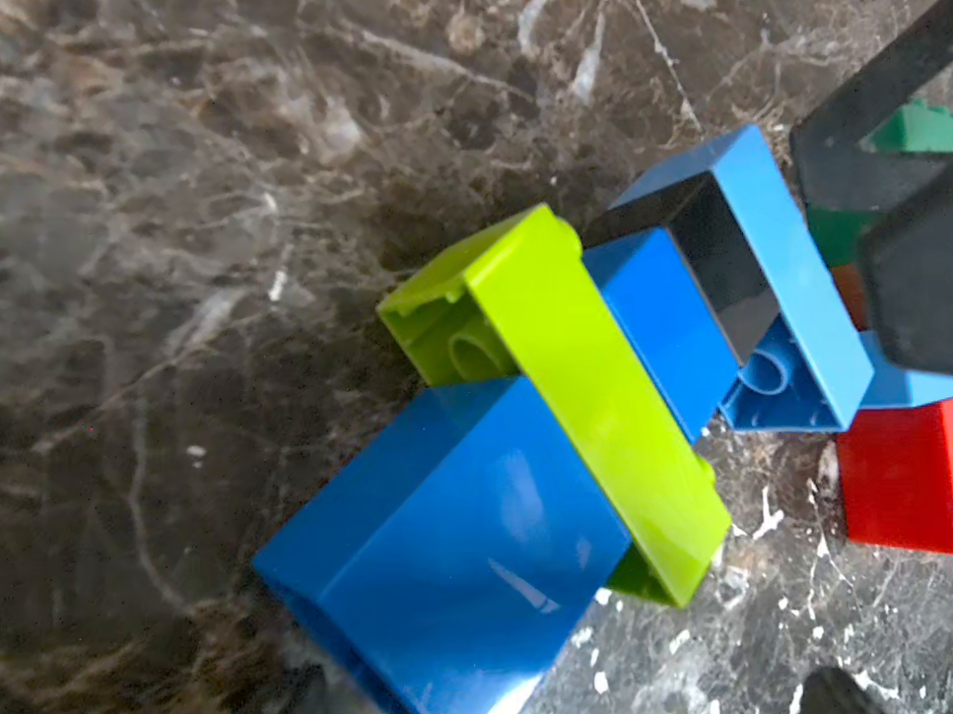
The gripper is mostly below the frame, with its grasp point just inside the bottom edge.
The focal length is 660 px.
sideways + vertical offset from gripper axis to the lime green oblong plastic brick seen at (504, 310)
You'd go 0.8 cm to the left and 4.7 cm up.
Determine the axial distance between the fingertips and the lime green oblong plastic brick seen at (504, 310).
It's 2.3 cm.
